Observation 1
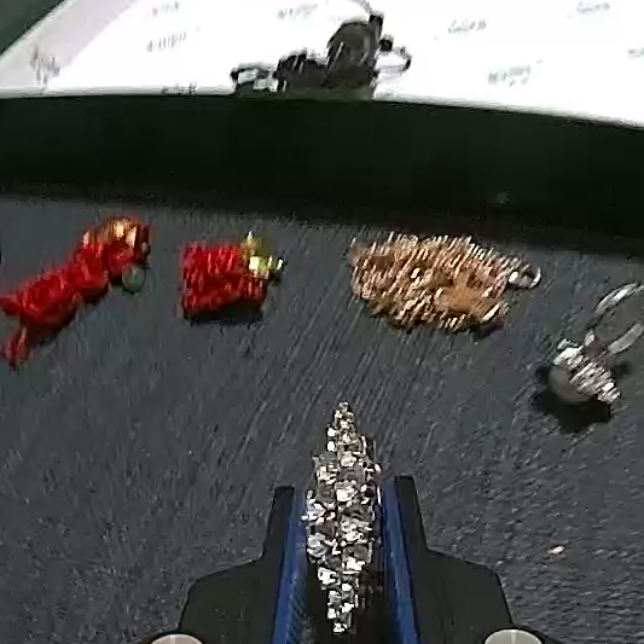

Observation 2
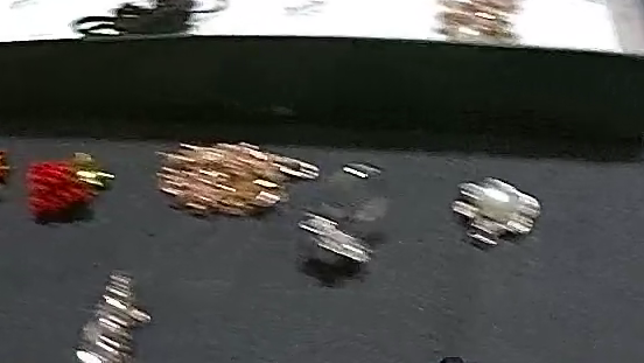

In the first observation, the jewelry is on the right.
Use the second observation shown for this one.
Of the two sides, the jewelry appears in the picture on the left.
